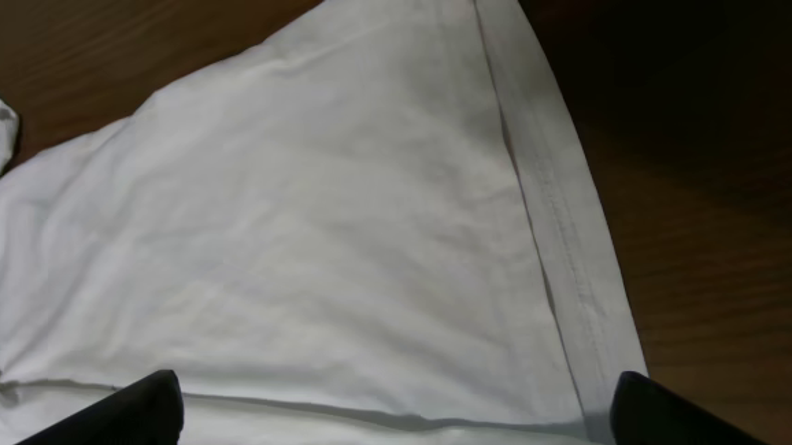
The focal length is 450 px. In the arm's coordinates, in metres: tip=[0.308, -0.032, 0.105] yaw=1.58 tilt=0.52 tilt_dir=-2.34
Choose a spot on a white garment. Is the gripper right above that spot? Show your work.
White garment: pixel (266, 241)
Where the gripper would land: (492, 304)
Gap right in the picture ≈ -0.127 m
Gap up in the picture ≈ 0.024 m
Picture right, in the arm's axes = (cos(yaw), sin(yaw)) = (cos(1.58), sin(1.58)) = (-0.009, 1.000)
Picture up, in the arm's axes = (-sin(yaw), cos(yaw)) = (-1.000, -0.009)
Move = gap right · picture right + gap up · picture up = -0.127 · (-0.009, 1.000) + 0.024 · (-1.000, -0.009) = (-0.023, -0.127) m
New position = tip + move = (0.308, -0.032) + (-0.023, -0.127) = (0.285, -0.159) m
Length of the move = √((-0.023)² + (-0.127)²) = 0.129 m
Lined up (within 0.02 m)? 0.129 ≥ 0.02, so no
